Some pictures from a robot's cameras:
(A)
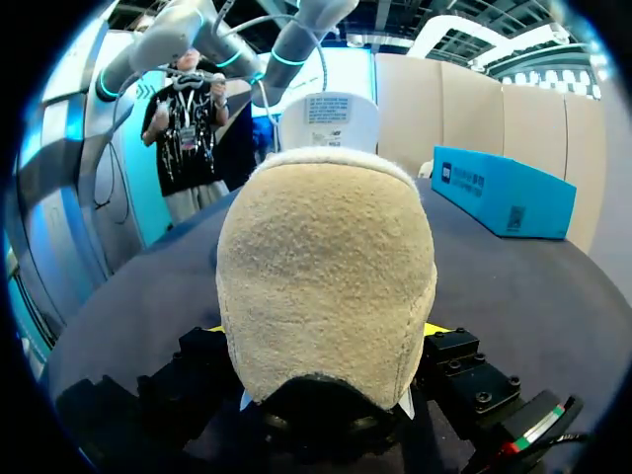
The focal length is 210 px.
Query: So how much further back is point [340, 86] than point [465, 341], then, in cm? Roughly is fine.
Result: 130 cm.
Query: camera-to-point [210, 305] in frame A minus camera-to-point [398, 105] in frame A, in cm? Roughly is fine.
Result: -135 cm.
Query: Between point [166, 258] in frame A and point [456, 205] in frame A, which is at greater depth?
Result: Point [456, 205] in frame A.
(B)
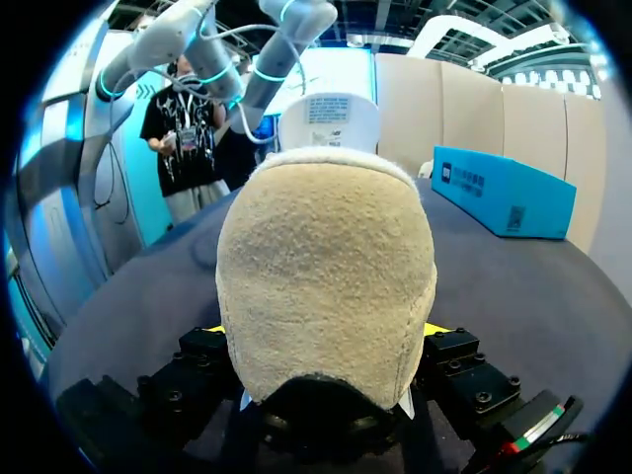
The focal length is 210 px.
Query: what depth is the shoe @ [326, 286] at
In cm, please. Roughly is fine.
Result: 5 cm.
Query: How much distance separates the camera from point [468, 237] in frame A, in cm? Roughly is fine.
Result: 29 cm.
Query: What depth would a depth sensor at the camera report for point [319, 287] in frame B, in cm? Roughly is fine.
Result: 5 cm.
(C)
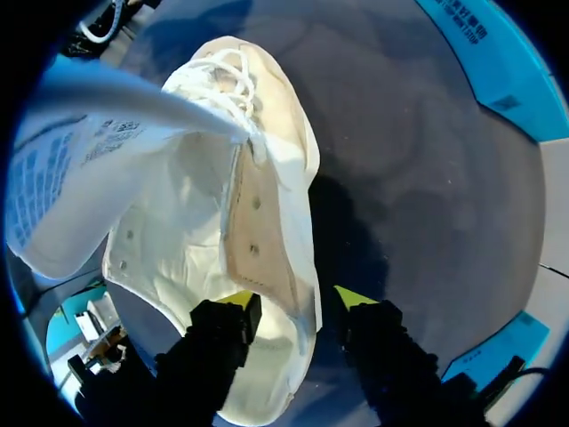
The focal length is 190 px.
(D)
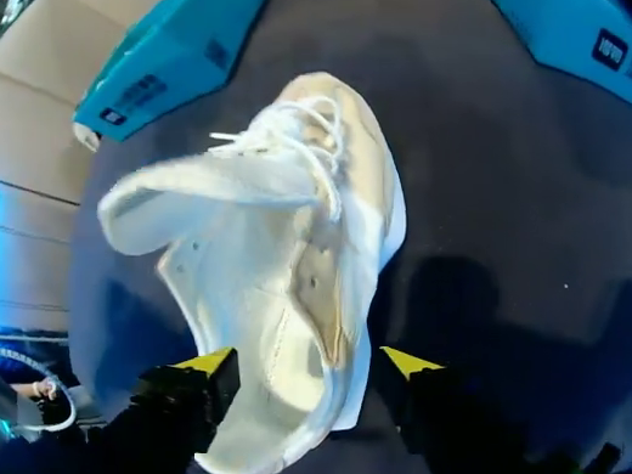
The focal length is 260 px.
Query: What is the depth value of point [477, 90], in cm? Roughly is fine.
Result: 18 cm.
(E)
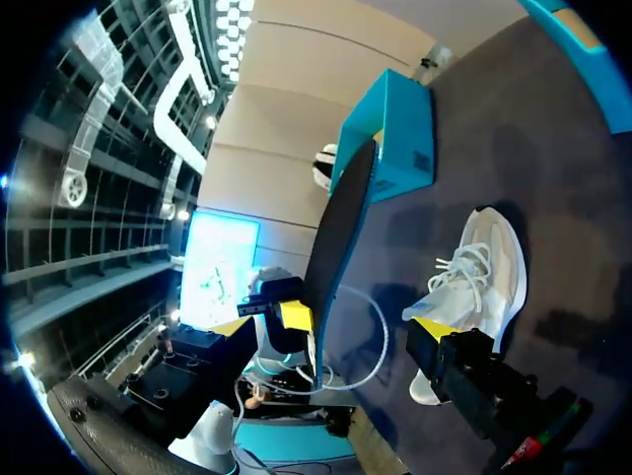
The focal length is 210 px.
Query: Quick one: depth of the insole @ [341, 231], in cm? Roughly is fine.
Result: 15 cm.
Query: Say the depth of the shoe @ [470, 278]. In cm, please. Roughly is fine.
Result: 19 cm.
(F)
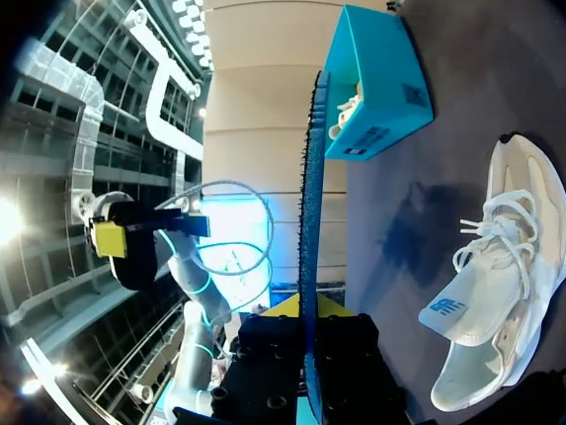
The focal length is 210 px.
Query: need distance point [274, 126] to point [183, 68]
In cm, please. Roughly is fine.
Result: 529 cm.
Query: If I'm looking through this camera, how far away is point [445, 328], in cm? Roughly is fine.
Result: 8 cm.
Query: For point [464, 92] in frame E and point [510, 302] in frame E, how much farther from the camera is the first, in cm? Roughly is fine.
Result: 13 cm.
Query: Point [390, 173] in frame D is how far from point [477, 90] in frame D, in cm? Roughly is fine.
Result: 15 cm.
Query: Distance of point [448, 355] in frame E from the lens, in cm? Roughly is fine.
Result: 6 cm.
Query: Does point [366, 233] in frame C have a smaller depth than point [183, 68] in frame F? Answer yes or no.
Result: Yes.
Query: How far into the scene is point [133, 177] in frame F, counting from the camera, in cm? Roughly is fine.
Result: 447 cm.
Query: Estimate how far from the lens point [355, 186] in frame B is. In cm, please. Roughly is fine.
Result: 5 cm.
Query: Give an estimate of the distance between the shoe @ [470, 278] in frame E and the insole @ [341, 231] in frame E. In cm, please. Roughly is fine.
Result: 17 cm.
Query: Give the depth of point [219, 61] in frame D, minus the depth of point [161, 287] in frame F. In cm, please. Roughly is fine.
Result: -542 cm.
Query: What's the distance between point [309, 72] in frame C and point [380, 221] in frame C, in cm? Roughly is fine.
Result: 16 cm.
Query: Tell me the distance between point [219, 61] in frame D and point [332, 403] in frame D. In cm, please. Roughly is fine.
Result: 40 cm.
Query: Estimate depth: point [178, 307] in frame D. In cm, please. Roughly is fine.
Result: 26 cm.
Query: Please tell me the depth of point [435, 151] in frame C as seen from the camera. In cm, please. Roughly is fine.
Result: 14 cm.
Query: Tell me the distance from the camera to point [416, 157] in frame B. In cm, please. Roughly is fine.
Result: 174 cm.
